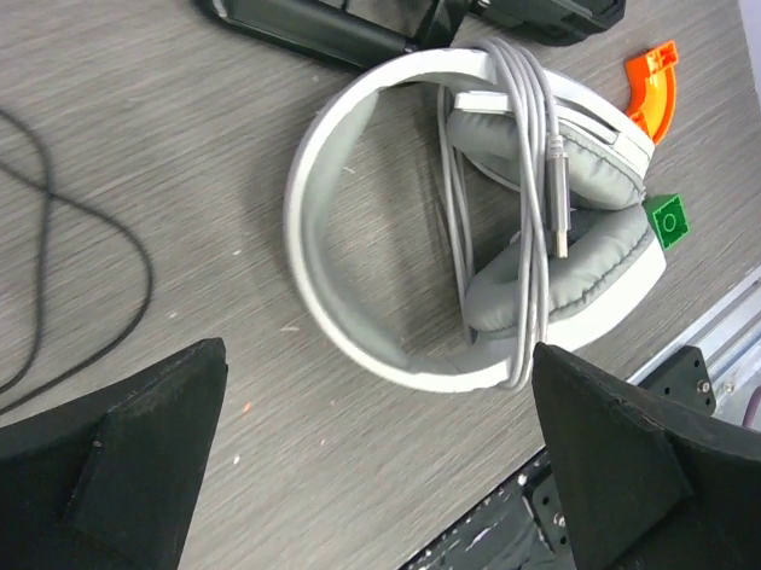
Relative to the gripper, how far over to the left or right is the white headset? Use a full sentence. -> In the left-right direction, the white headset is displaced from the claw by 0.117 m to the right.
Could you estimate how far the ear cup @ (611, 234) is from the fingertips of the gripper? Use a full sentence. -> The separation between the fingertips and the ear cup @ (611, 234) measures 0.175 m.
